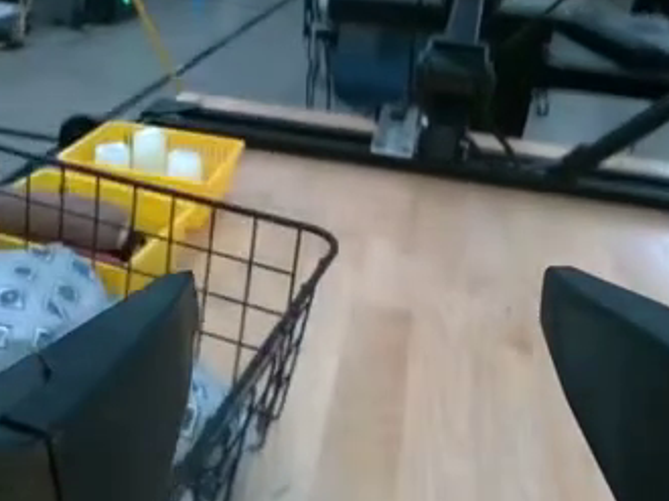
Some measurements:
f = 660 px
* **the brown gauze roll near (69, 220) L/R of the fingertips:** left
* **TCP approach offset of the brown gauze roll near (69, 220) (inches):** 15
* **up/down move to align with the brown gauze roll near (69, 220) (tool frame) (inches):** 6 down
